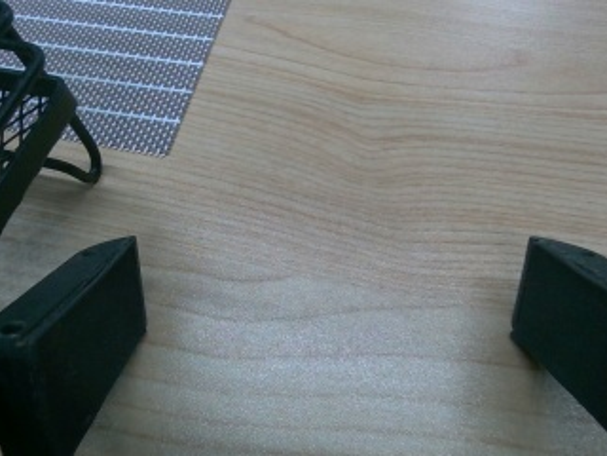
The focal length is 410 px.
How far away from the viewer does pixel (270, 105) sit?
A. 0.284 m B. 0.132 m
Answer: B
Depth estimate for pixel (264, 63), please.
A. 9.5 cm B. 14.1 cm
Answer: B
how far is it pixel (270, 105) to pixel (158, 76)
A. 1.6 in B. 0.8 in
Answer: A
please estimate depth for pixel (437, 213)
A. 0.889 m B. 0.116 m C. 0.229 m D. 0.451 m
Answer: B
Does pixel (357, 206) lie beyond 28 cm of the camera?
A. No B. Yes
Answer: A
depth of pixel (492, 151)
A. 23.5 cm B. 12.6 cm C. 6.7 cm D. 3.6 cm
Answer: B
